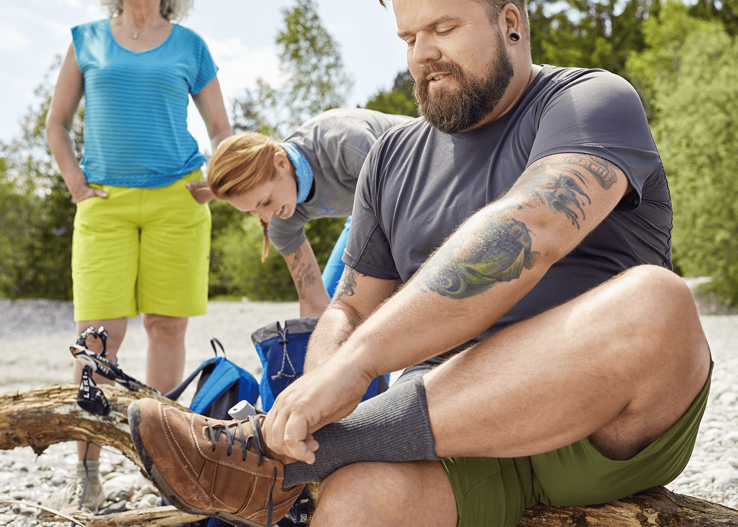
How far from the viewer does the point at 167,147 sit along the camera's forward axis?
3080mm

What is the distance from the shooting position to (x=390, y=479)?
55.8 inches

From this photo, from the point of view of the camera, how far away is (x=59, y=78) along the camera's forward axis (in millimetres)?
3100

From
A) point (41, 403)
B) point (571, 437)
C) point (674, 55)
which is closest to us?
point (571, 437)

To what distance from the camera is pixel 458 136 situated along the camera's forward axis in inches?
73.2

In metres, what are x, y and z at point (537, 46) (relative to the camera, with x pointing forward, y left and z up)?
(22.31, -6.33, 8.14)

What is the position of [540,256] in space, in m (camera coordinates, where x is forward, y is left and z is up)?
(1.36, -0.39, 0.02)

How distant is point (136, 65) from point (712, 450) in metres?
3.81

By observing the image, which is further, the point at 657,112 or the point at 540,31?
the point at 540,31

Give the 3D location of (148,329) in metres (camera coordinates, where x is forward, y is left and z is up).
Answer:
(3.15, 1.17, -0.35)

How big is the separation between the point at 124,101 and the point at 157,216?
59 cm

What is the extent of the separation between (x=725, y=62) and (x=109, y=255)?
14.4 m

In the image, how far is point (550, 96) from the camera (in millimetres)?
1673

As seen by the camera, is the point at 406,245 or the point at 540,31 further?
the point at 540,31

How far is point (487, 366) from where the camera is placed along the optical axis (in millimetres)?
1363

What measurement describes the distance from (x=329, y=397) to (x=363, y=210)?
86 cm

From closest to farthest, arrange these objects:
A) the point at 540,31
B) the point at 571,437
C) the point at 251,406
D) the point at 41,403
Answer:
the point at 571,437
the point at 251,406
the point at 41,403
the point at 540,31

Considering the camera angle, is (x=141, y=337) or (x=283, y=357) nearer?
(x=283, y=357)

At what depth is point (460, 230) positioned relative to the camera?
144 cm

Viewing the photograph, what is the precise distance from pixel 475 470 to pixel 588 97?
99 cm

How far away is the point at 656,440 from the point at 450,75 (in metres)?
1.14

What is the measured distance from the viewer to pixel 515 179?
5.49ft

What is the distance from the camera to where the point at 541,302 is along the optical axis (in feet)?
5.23
